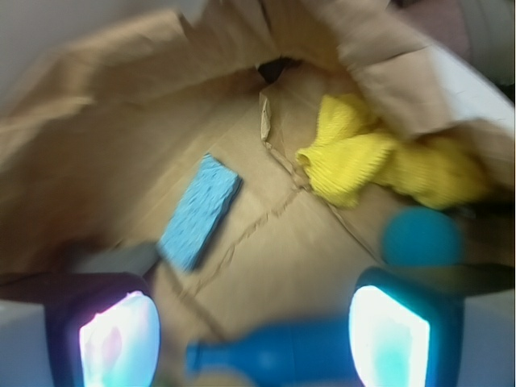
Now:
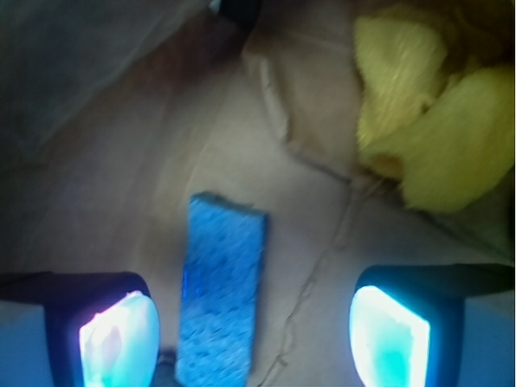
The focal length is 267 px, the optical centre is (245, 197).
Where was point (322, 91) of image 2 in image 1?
[296, 126]
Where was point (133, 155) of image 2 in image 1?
[183, 125]
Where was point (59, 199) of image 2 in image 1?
[138, 129]
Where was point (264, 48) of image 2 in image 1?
[274, 95]
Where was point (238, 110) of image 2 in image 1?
[249, 122]
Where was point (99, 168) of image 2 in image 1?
[164, 123]
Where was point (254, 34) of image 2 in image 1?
[272, 86]
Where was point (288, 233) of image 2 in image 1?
[251, 196]
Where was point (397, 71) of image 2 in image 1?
[330, 124]
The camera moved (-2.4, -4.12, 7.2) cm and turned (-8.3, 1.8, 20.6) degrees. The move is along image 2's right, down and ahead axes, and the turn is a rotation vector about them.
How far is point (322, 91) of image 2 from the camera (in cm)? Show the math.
Match in image 1: (296, 126)
Lens distortion: small
Corrected for the turn = (296, 126) rotated by (8.3, -1.8, -20.6) degrees = (253, 71)
Disparity in x = 253 − 322 = -69 px
Pixels from centre = 253 − 245 = 8 px
Depth = (focal length × move right − pixels from centre × move ahead) / disparity = (267 × (-2.4) − 8 × 7.2) / (-69) = (-640.8 − 57.6) / (-69) = -698.4 / (-69) = 10.1 cm
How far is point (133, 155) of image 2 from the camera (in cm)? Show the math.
Match in image 1: (183, 125)
Lens distortion: small
Corrected for the turn = (183, 125) rotated by (8.3, -1.8, -20.6) degrees = (142, 112)
Disparity in y = 112 − 155 = -43 px
Pixels from centre = 112 − 197 = -85 px
Depth = (focal length × move down − pixels from centre × move ahead) / disparity = (267 × (-4.12) − (-85) × 7.2) / (-43) = (-1100.04 − (-612)) / (-43) = -488.04 / (-43) = 11.3 cm
